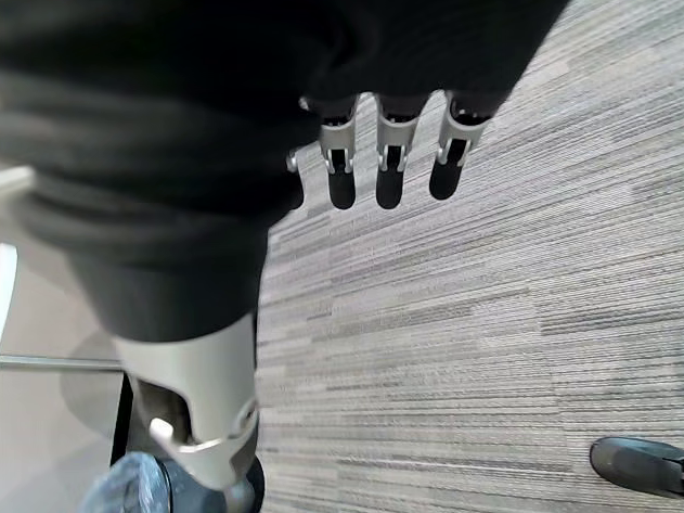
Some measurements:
<question>What's the camera depth reading for the point at (378, 326)?
Options: 269.6cm | 36.9cm | 71.6cm | 139.0cm</question>
<answer>71.6cm</answer>
<question>From where this photo was taken, how far away is the point at (383, 487)?
Options: 62.9cm | 40.9cm | 26.6cm | 96.7cm</question>
<answer>62.9cm</answer>
<question>Distance of the point at (151, 458) from the lens?
Options: 68.3cm | 108.9cm | 173.7cm</question>
<answer>68.3cm</answer>
<question>For the log: distance between the point at (575, 415) and the point at (217, 452)?
Options: 128.4cm | 60.4cm</question>
<answer>60.4cm</answer>
